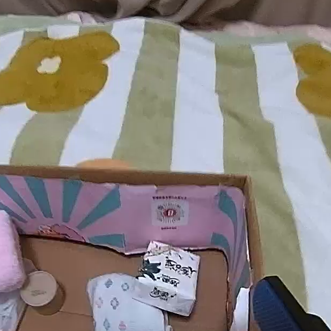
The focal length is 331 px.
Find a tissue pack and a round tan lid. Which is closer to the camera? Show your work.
Tissue pack: pixel (169, 276), depth ≈ 24.5 cm
Round tan lid: pixel (40, 288), depth ≈ 27.4 cm
Depths: 24.5 < 27.4
Answer: tissue pack
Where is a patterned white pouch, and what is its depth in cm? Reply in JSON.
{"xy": [128, 314], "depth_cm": 23.6}
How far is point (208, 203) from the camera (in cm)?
25.3
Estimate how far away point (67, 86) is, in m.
0.53
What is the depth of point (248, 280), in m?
0.19
